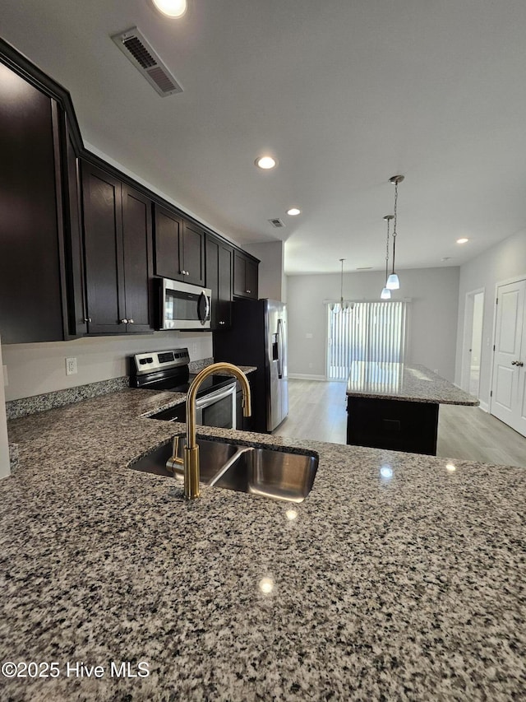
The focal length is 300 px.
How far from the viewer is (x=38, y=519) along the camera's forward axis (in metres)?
0.74

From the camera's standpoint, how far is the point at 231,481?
1230 millimetres

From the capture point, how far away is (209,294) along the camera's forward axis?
3.04m

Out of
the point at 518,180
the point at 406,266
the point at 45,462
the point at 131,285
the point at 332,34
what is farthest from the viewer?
the point at 406,266

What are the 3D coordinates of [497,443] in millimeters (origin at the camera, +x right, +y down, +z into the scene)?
(2834, 1112, 3602)

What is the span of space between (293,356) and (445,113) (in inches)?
237

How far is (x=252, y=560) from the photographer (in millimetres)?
602

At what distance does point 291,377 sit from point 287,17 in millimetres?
6682

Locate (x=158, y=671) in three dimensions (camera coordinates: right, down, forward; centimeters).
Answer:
(-14, 44, 41)

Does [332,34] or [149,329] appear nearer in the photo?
[332,34]

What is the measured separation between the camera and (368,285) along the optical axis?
6859 mm

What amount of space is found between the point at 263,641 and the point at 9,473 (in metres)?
0.96

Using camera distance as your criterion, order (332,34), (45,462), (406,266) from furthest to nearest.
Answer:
(406,266)
(332,34)
(45,462)

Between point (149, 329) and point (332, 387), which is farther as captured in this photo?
point (332, 387)

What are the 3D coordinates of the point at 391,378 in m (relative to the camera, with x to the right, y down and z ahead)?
(1.17, 0.25, 2.71)

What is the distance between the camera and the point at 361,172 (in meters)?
2.38

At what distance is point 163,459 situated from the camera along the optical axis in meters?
1.29

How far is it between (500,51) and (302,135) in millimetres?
1010

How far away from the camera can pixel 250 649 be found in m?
0.44

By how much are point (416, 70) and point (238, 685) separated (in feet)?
7.36

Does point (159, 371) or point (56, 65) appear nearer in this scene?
point (56, 65)

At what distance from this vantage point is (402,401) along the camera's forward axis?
2086 millimetres

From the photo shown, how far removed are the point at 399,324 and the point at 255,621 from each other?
6.99m
